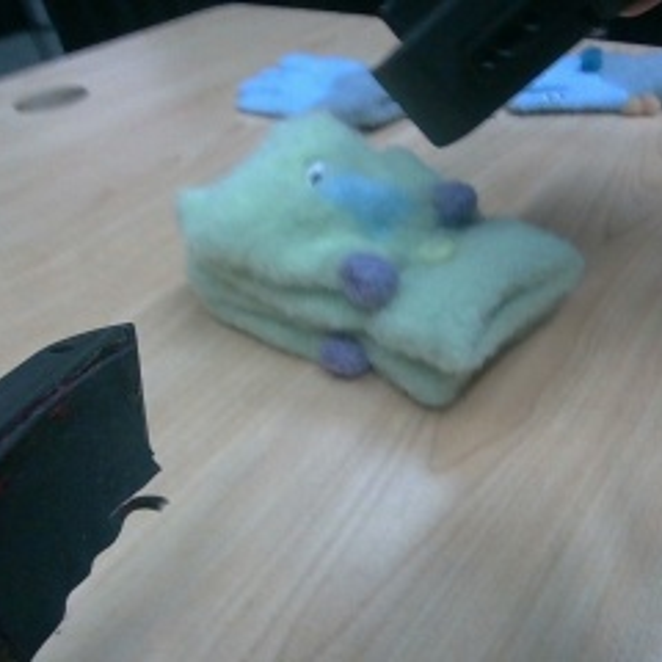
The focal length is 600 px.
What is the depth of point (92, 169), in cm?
31.9
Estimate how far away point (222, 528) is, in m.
0.15
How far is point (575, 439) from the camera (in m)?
0.16
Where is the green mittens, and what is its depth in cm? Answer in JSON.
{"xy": [384, 260], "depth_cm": 16.4}
